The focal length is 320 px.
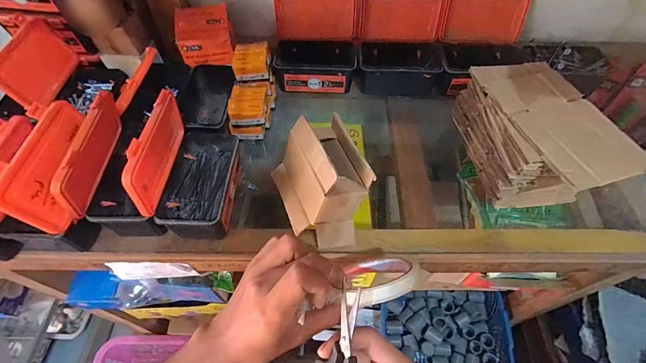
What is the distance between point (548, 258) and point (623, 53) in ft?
1.56

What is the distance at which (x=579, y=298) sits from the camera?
58.8 cm

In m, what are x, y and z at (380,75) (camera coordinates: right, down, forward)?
(0.107, -0.199, 0.596)

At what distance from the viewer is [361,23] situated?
0.57 m

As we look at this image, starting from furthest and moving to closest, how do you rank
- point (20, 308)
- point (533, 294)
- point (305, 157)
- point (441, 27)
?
point (20, 308) → point (533, 294) → point (441, 27) → point (305, 157)

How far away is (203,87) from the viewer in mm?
577

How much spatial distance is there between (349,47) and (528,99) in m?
0.30

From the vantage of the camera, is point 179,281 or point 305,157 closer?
point 305,157

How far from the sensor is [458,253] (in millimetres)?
419

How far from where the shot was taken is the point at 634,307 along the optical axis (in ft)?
1.99

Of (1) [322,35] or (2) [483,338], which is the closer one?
(1) [322,35]

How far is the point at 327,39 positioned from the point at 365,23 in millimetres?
73

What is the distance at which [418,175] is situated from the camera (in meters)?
0.49

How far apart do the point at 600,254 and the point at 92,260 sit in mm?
676

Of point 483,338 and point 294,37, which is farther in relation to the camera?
point 483,338

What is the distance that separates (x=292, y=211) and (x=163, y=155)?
179 mm

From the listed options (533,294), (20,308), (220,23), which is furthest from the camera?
(20,308)

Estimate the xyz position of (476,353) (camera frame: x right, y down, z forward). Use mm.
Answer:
(361, 405, 746)

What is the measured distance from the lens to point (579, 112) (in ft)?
1.33

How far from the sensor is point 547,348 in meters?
0.70

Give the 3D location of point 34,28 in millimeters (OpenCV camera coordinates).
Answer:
(-422, -224, 464)

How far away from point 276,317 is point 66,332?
151.2cm

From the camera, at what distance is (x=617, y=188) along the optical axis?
1.517 ft
